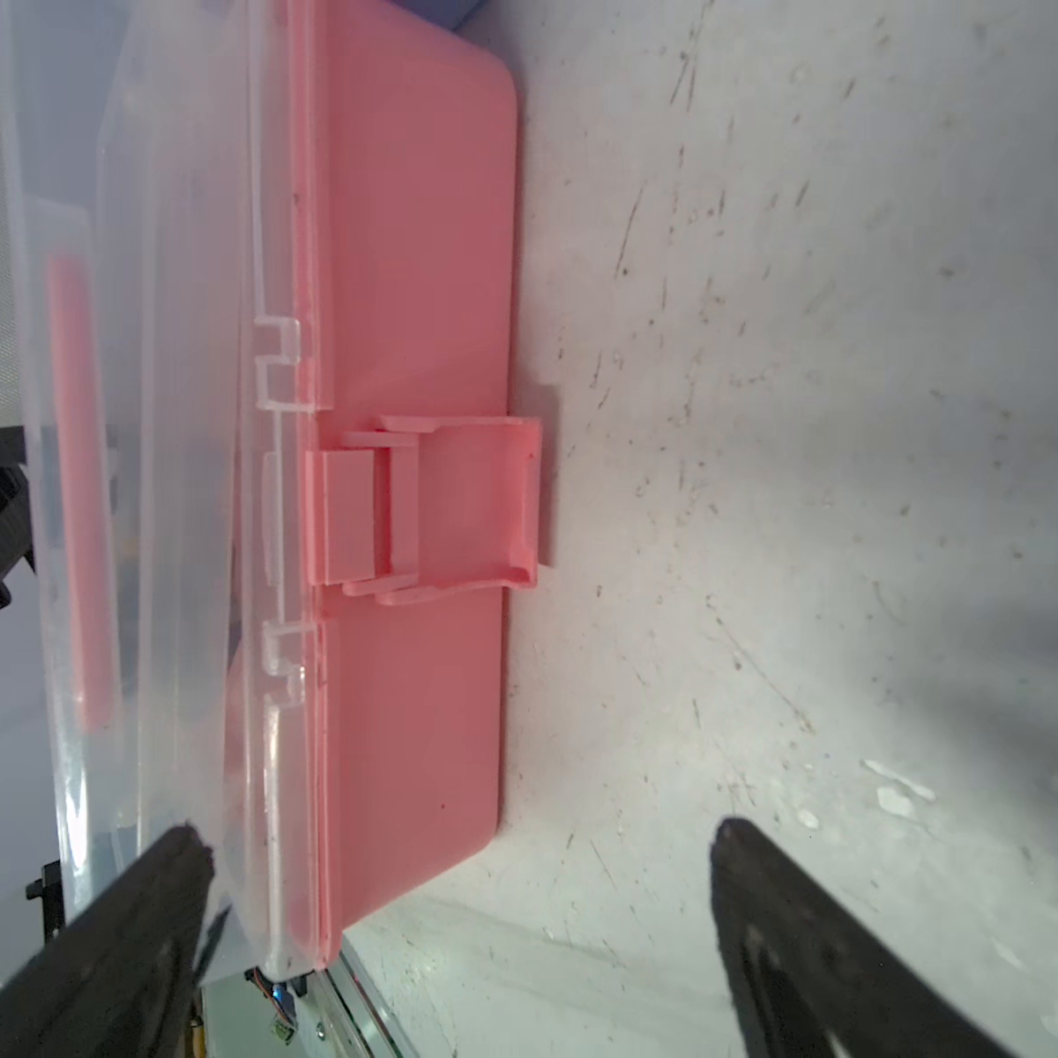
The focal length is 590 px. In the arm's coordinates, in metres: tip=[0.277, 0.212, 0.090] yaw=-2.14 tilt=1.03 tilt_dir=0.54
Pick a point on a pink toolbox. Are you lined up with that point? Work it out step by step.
Pink toolbox: pixel (259, 160)
Where the gripper would land if lowered vertically: (732, 740)
Gap right in the picture ~ -0.055 m
Gap up in the picture ~ 0.118 m
Picture right, in the arm's axes = (cos(yaw), sin(yaw)) = (cos(-2.14), sin(-2.14)) = (-0.539, -0.842)
Picture up, in the arm's axes = (-sin(yaw), cos(yaw)) = (0.842, -0.539)
Move = gap right * picture right + gap up * picture up = -0.055 * (-0.539, -0.842) + 0.118 * (0.842, -0.539) = (0.129, -0.017) m
New position = tip + move = (0.277, 0.212) + (0.129, -0.017) = (0.406, 0.195) m
Distance to move = sqrt(0.129**2 + (-0.017)**2) = 0.130 m
Lined up (within 0.02 m)? 0.130 >= 0.02, so no
